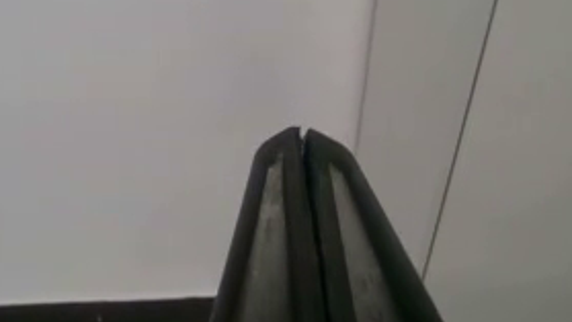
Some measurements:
The surface at <156, 314> — depth? -> About 1027mm.
Find the distance between the surface at <113, 107> and the camera. -> About 778mm.
Say how far the surface at <396, 56> is from the surface at <156, 314>. -> About 598mm.
